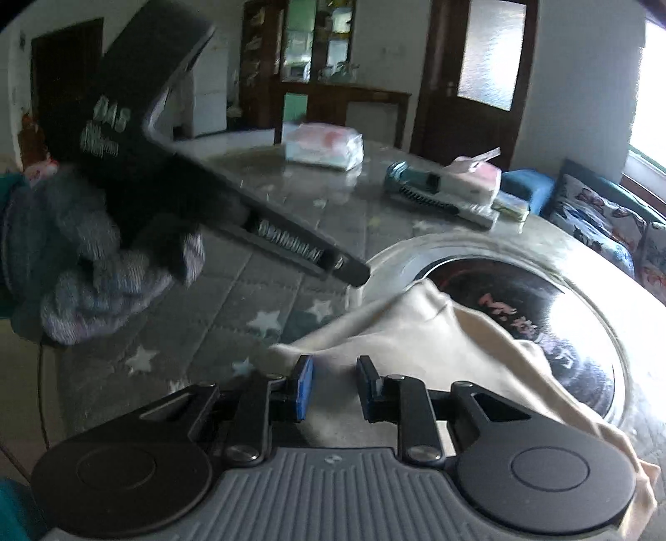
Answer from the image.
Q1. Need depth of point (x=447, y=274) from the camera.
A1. about 0.298 metres

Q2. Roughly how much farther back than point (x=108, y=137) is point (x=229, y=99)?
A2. about 3.638 metres

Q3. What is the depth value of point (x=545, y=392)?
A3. about 0.164 metres

